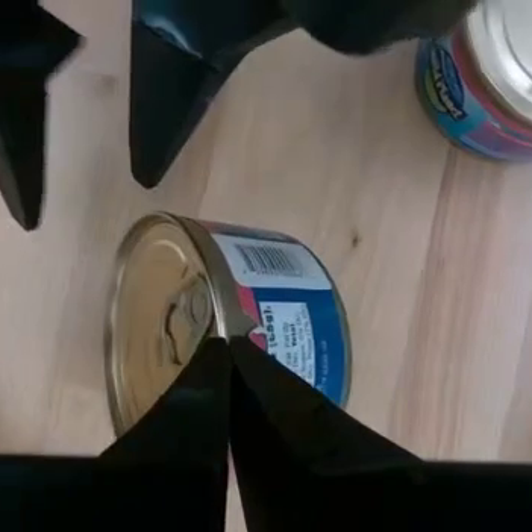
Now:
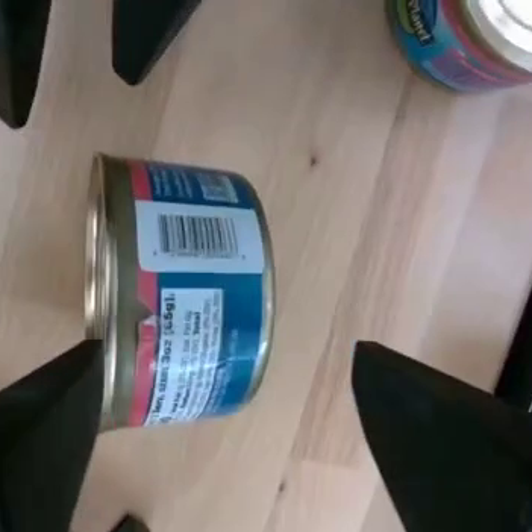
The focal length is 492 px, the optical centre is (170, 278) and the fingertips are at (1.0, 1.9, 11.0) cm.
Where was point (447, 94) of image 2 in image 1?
[496, 165]
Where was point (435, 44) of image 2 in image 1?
[468, 119]
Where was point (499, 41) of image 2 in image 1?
out of view
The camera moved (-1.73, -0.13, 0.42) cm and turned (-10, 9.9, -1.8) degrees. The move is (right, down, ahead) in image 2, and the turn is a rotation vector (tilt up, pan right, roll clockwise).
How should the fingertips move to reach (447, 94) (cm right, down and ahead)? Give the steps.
Same point in image 1: (496, 165)
Lens distortion: small
Corrected for the turn = (496, 165) rotated by (10, -9.9, 1.8) degrees = (403, 94)
Disparity in x = 403 − 447 = -44 px
Pixels from centre = 403 − 170 = 233 px
Depth = (focal length × move right − pixels from centre × move ahead) / disparity = (492 × (-1.73) − 233 × 0.42) / (-44) = (-851.16 − 97.86) / (-44) = -949.02 / (-44) = 21.6 cm
Right of the camera ≈ 12.3 cm
Down from the camera ≈ -8.2 cm
From the fingertips = (right, down, depth) − fingertips = (12.3, -8.2, 21.6) − (1.0, 1.9, 11.0) = (11.3, -10.1, 10.6) cm
Is that point where the fingertips would close? no
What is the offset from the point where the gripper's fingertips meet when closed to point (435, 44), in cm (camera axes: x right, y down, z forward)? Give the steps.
Same point in image 1: (468, 119)
Lens distortion: small
Corrected for the turn = (468, 119) rotated by (10, -9.9, 1.8) degrees = (384, 45)
Disparity in x = 384 − 435 = -51 px
Pixels from centre = 384 − 170 = 214 px
Depth = (focal length × move right − pixels from centre × move ahead) / disparity = (492 × (-1.73) − 214 × 0.42) / (-51) = (-851.16 − 89.88) / (-51) = -941.04 / (-51) = 18.5 cm
Right of the camera ≈ 10.1 cm
Down from the camera ≈ -8.9 cm
From the fingertips = (right, down, depth) − fingertips = (10.1, -8.9, 18.5) − (1.0, 1.9, 11.0) = (9.1, -10.8, 7.5) cm
Is that point where the fingertips would close? no
